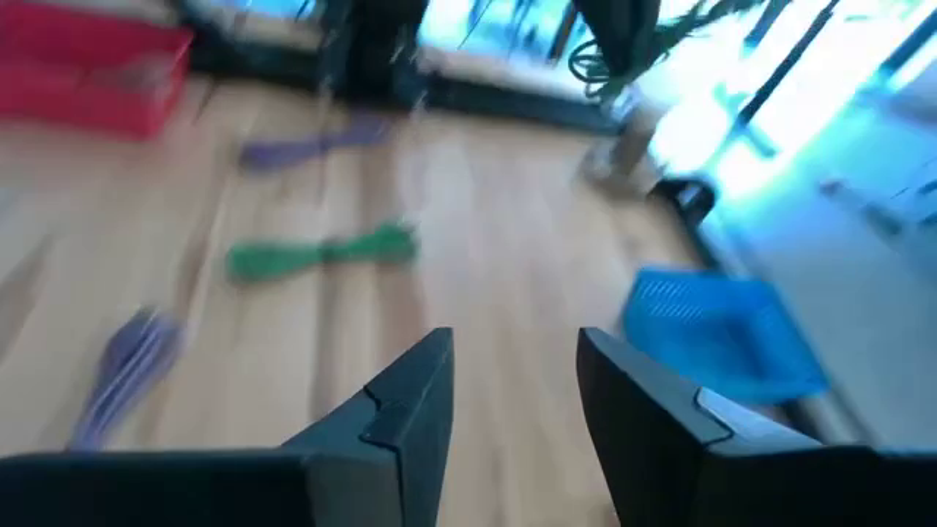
the blue basket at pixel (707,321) range from camera:
47.5 centimeters
the blue basket lateral position vs fingertips:
right by 22.0 centimeters
